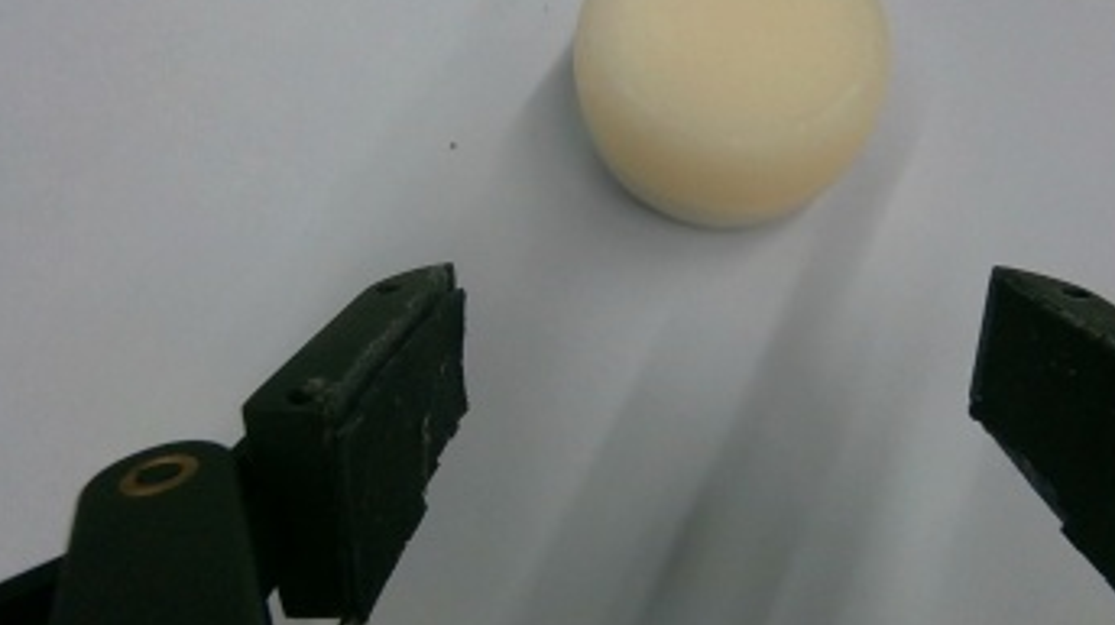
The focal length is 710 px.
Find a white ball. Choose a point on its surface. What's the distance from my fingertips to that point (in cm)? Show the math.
Where the fingertips would meet: pixel (718, 309), depth ≈ 11.4 cm
White ball: pixel (730, 27), depth ≈ 14.1 cm
Forward = object depth − fingertip depth = 14.1 − 11.4 = 2.7 cm
Right of the fingertips ≈ 0.5 cm
Down from the fingertips ≈ -5.5 cm
Total distance = √(forward² + right² + down²) = √(2.7² + 0.5² + (-5.5)²) = 6.1 cm
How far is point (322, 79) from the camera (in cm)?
17.7
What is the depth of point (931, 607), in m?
0.136
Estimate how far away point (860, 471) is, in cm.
14.5
